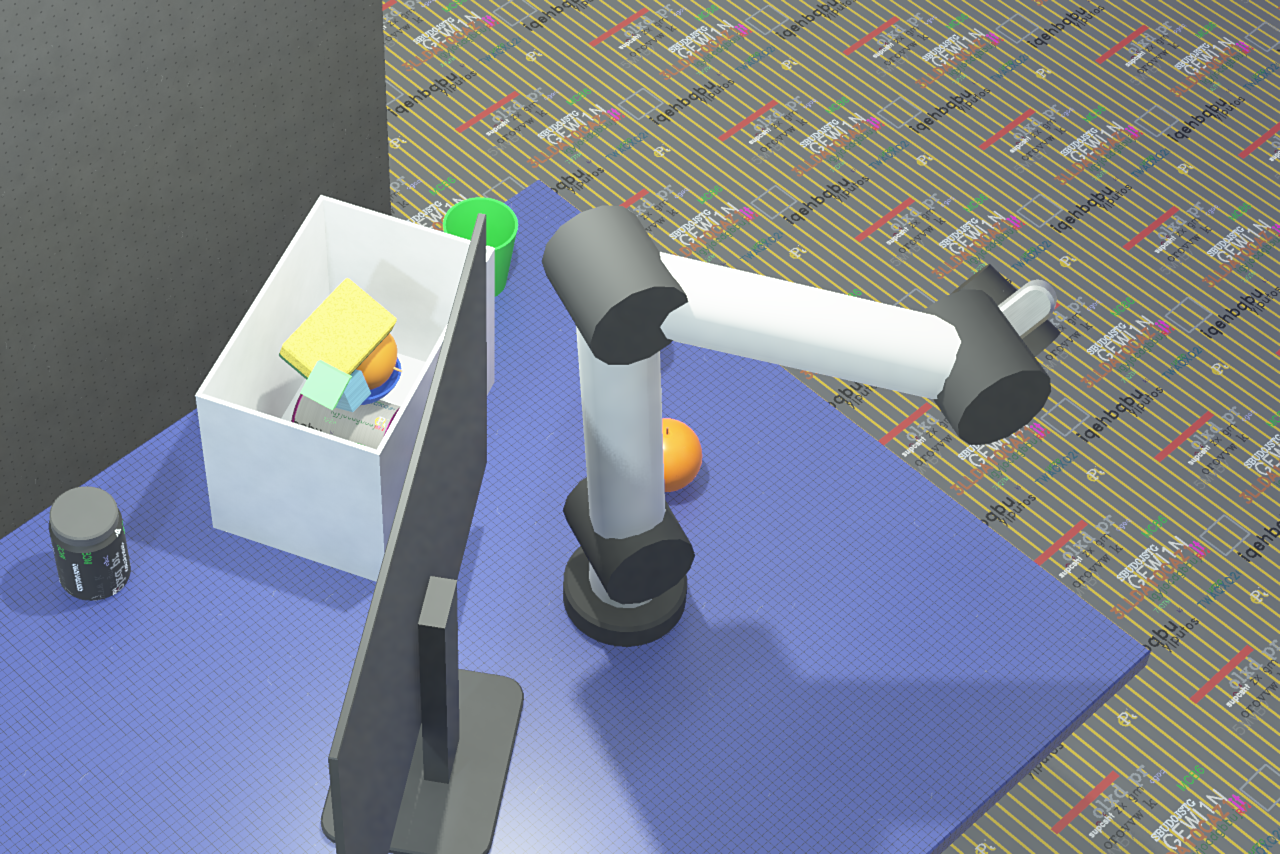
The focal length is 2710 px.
The sponge at pixel (339, 331) — depth?
[A] 1.00 m
[B] 1.68 m
[C] 4.72 m
[D] 2.82 m
[D] 2.82 m

What's the biggest dimension of the jar at pixel (89, 543)?
[A] 0.08 m
[B] 0.03 m
[C] 0.05 m
[D] 0.12 m
[D] 0.12 m

Give me the width of the jar at pixel (89, 543), please.
[A] 0.07 m
[B] 0.03 m
[C] 0.15 m
[A] 0.07 m

width of the sponge at pixel (339, 331)?
[A] 0.12 m
[B] 0.07 m
[C] 0.20 m
[D] 0.34 m
[B] 0.07 m

How long is the sponge at pixel (339, 331), as best you can tell?
[A] 0.02 m
[B] 0.04 m
[C] 0.07 m
[D] 0.11 m
[D] 0.11 m

From this vantage point, how far off is the jar at pixel (89, 543)?
[A] 2.74 m
[B] 1.41 m
[A] 2.74 m

